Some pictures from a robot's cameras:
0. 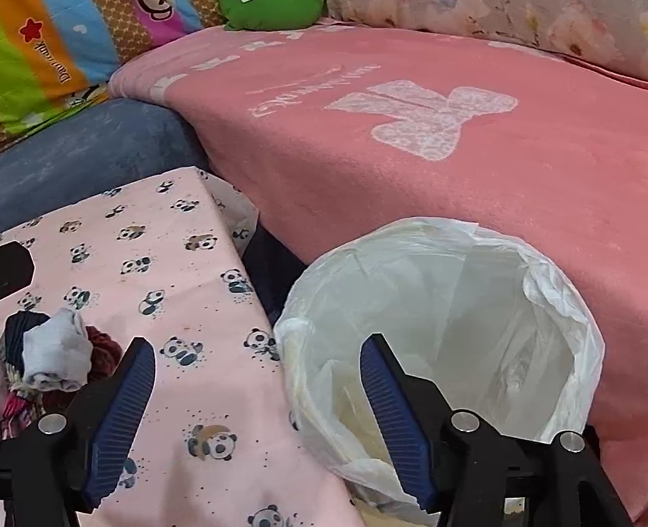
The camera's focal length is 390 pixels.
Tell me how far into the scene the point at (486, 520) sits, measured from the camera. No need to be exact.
The distance between the camera and the point at (486, 520) comes out to 6 cm.

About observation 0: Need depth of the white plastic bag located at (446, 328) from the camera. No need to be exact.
In camera coordinates, the white plastic bag located at (446, 328) has a depth of 43 cm.

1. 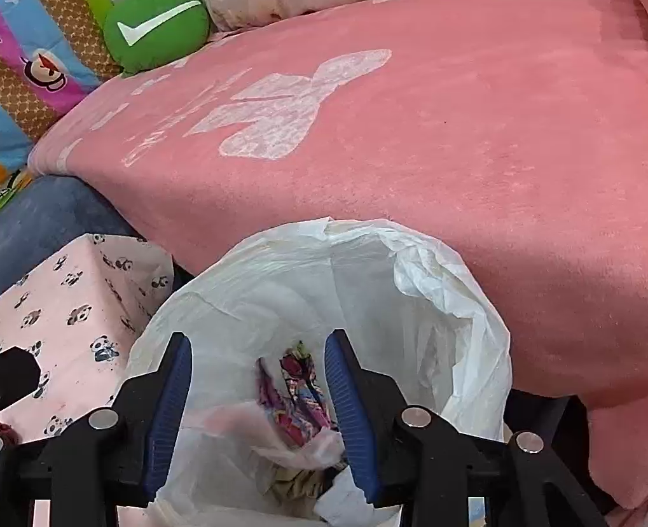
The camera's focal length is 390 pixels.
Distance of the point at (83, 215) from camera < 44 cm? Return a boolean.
false

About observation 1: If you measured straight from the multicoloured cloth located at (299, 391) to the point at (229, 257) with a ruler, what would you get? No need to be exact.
From the multicoloured cloth located at (299, 391) to the point at (229, 257) it is 16 cm.

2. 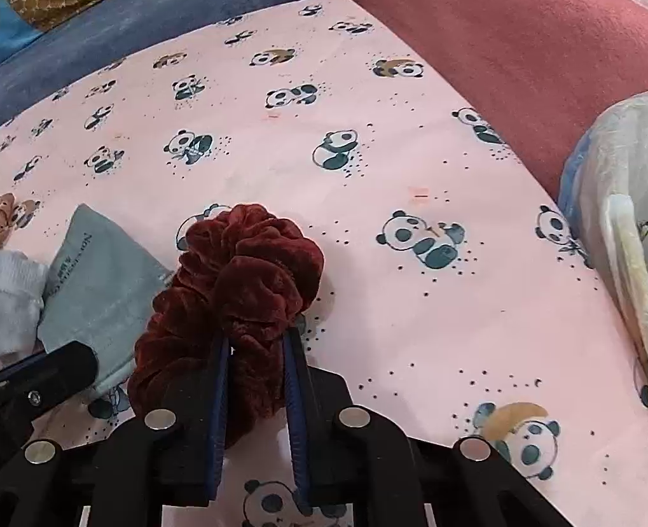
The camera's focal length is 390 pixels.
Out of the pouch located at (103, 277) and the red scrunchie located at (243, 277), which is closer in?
Between the pouch located at (103, 277) and the red scrunchie located at (243, 277), the one more in the foreground is the red scrunchie.

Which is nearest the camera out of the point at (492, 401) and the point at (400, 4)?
Weighing the point at (492, 401) against the point at (400, 4) for camera distance, the nearer is the point at (492, 401).

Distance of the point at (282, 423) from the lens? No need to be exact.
The z-distance from the camera to the point at (282, 423) is 13 cm.

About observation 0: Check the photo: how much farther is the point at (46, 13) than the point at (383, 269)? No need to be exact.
The additional distance from the camera to the point at (46, 13), beyond the point at (383, 269), is 29 cm.

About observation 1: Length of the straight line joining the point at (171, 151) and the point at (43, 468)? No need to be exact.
The straight-line distance between the point at (171, 151) and the point at (43, 468) is 47 cm.

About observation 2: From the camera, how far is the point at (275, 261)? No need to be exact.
Judging by eye, the point at (275, 261) is 13 cm from the camera.

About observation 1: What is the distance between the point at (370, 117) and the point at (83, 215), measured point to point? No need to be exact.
Taking depth into account, the point at (370, 117) and the point at (83, 215) are 68 cm apart.

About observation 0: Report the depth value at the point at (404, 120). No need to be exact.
The camera depth at the point at (404, 120) is 49 cm.

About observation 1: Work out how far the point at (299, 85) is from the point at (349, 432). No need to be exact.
The real-world distance between the point at (299, 85) and the point at (349, 432) is approximately 49 cm.

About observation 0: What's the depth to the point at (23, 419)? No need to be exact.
The camera is separated from the point at (23, 419) by 23 cm.

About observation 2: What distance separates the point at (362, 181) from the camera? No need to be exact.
Judging by eye, the point at (362, 181) is 19 cm from the camera.

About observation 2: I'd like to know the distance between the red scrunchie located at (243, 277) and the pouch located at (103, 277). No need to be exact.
The red scrunchie located at (243, 277) and the pouch located at (103, 277) are 8 cm apart.

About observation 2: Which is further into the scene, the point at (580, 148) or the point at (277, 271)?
For the point at (580, 148) versus the point at (277, 271), the deeper object is the point at (580, 148).

